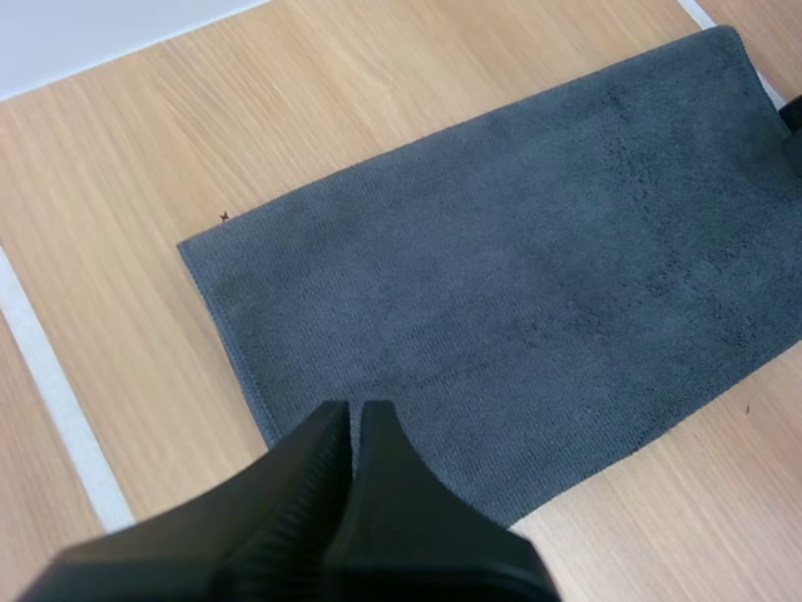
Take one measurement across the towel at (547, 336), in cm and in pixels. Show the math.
Physical size ≈ 19.6 cm
Edge pixels: (454, 127), (606, 465)
Size in the image = sqrt((606 - 454)^2 + (465 - 127)^2) = 371 px
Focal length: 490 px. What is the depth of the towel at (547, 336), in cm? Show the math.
Depth = focal length * physical size / size in the image = 490 * 19.6 / 371 = 25.9 cm
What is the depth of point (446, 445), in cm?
22.7
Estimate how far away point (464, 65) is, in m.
0.295
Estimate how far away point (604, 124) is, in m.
0.283
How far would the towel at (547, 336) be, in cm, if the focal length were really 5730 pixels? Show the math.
Depth = focal length * physical size / size in the image = 5730 * 19.6 / 371 = 302.7 cm
